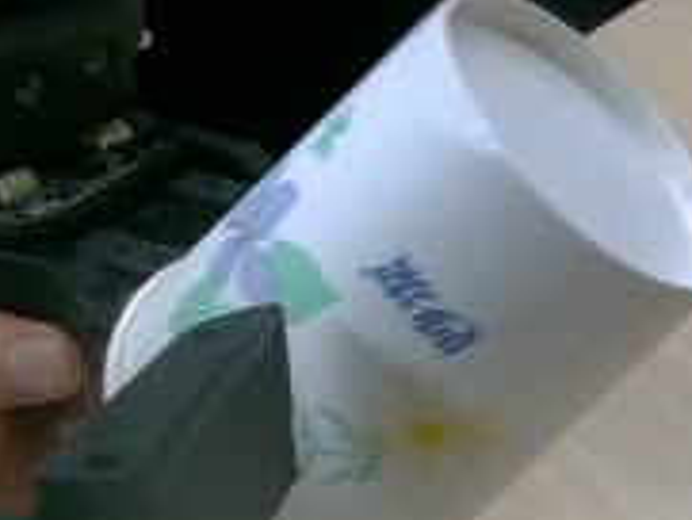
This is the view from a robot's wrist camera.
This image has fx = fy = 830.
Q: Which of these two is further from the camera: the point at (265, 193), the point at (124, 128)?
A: Farther: the point at (124, 128)
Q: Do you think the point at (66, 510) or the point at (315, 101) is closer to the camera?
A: The point at (66, 510), it seems.
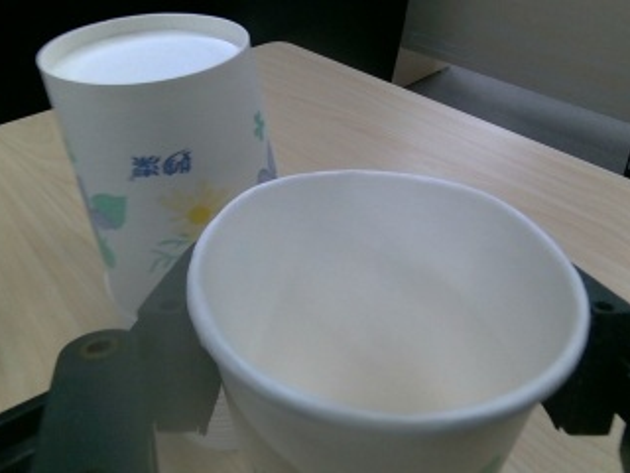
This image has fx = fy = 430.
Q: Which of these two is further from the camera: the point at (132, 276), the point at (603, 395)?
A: Farther: the point at (132, 276)
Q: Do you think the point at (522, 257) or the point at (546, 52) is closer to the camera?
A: The point at (522, 257), it seems.
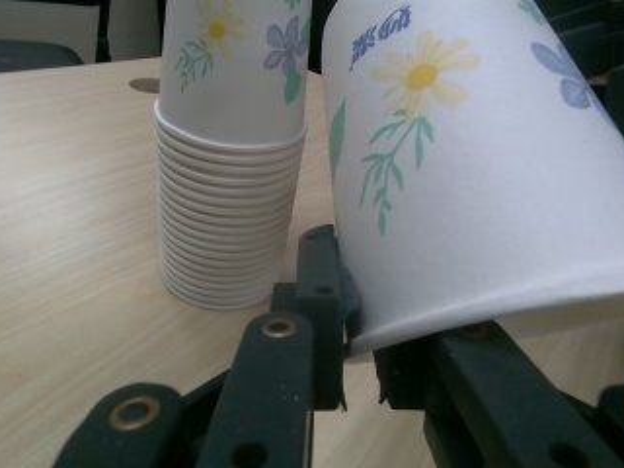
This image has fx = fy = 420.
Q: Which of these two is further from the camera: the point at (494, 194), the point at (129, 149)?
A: Farther: the point at (129, 149)
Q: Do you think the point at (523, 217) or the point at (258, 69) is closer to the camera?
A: The point at (523, 217), it seems.
